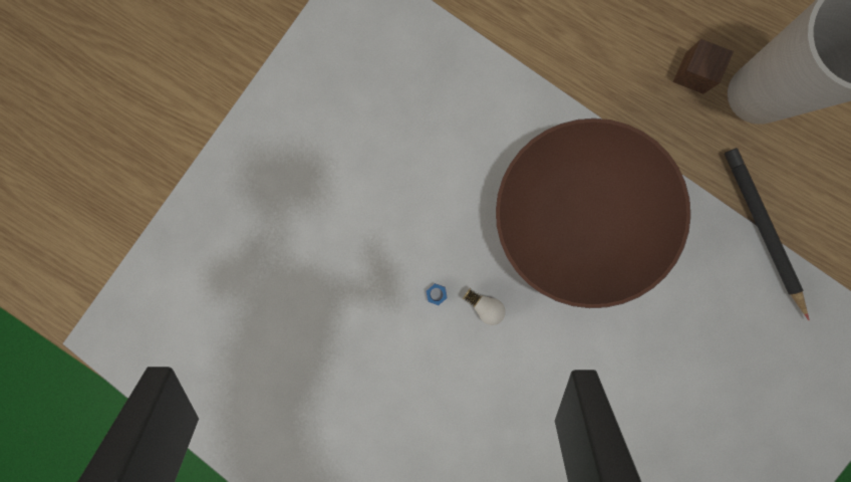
- How far does the bulb sit to either side of the jaws? Reply in plain English.
- About 6.0 centimetres right, I think.
- Distance of the cup from the gripper fingertips? Reply in plain English.
- 34.4 centimetres, roughly.
- Lateral offset, tool tip to the bowl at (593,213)? Reply in plain English.
- That's 14.9 centimetres right.
- Left or right: which way must the jaws travel to line up with the nut? Reply in plain English.
- Right!
- How far across, left or right, is the pen from the jaws? Reply in plain English.
- Around 27.8 centimetres right.
- Side offset from my fingertips to the block? Reply in plain English.
- 22.4 centimetres right, approximately.
